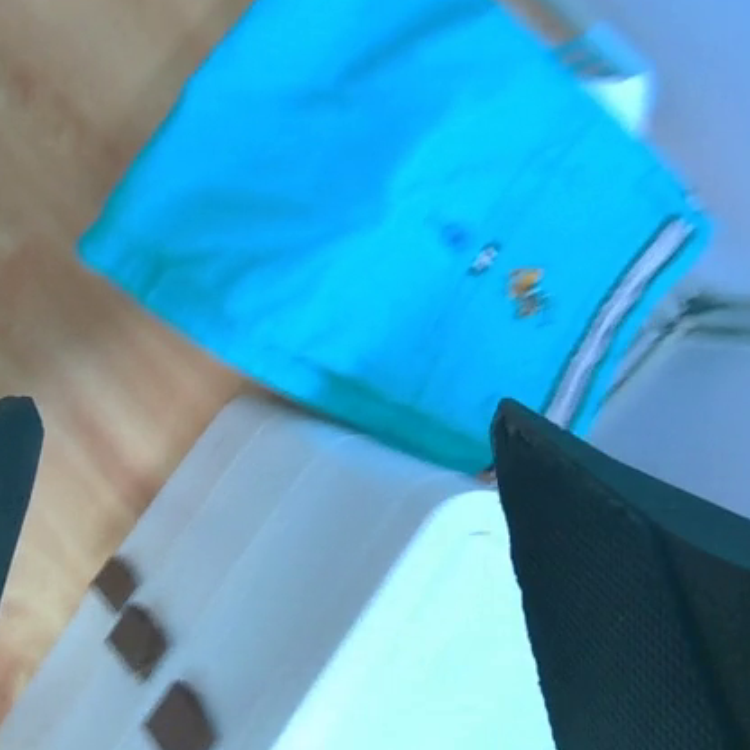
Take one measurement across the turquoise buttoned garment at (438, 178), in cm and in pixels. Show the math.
Physical size ~ 24.3 cm
Endpoints: (291, 397), (535, 37)
Size in pixels = sqrt((535 - 291)**2 + (397 - 37)**2) = 435 px
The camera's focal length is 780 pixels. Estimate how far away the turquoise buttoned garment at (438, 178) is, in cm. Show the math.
Depth = focal length * physical size / size in pixels = 780 * 24.3 / 435 = 43.6 cm
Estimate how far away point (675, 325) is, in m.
0.67
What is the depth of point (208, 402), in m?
0.49
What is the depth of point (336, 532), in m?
0.30
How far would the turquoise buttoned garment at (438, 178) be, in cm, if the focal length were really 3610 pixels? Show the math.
Depth = focal length * physical size / size in pixels = 3610 * 24.3 / 435 = 201.7 cm
